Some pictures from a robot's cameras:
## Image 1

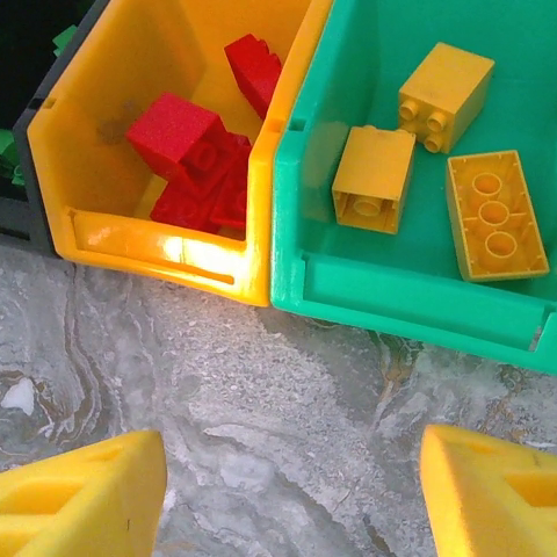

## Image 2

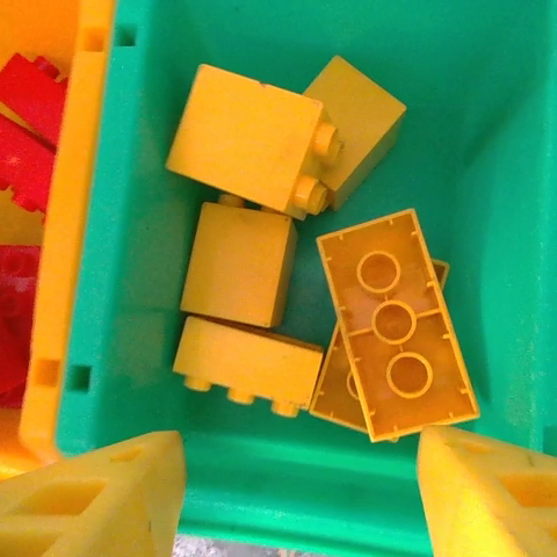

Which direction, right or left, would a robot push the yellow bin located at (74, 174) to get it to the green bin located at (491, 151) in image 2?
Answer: right
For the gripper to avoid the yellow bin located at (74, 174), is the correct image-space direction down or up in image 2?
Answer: down
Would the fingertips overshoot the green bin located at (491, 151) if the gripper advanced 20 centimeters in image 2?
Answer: Yes.
